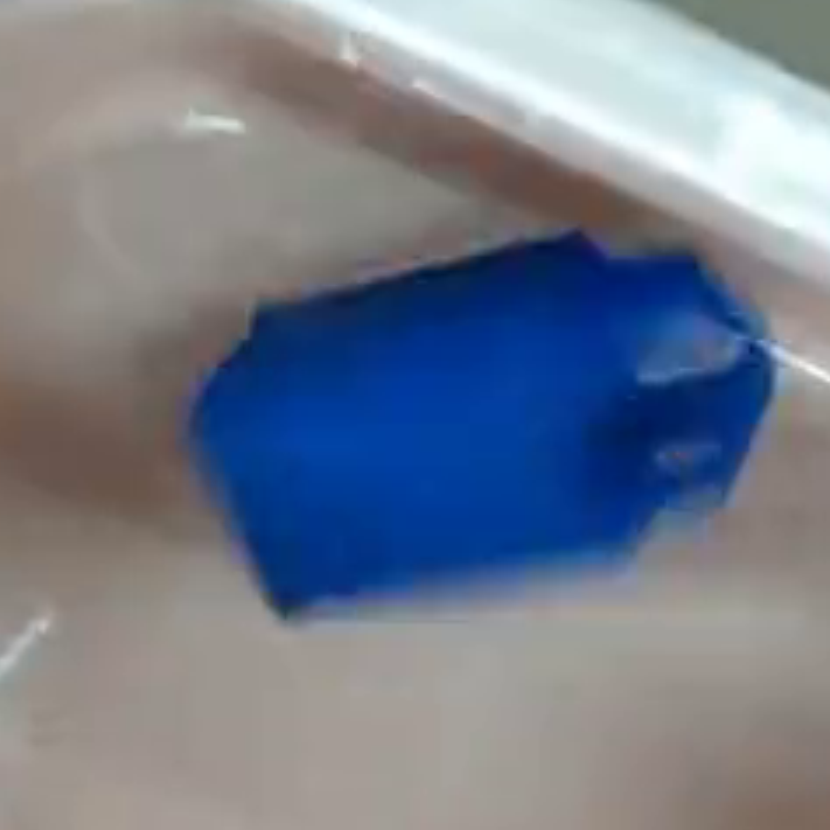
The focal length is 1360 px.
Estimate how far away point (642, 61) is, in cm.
13.2
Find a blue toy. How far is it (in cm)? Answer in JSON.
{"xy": [488, 425], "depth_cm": 24.6}
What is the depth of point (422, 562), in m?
0.26
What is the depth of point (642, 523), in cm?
26.6
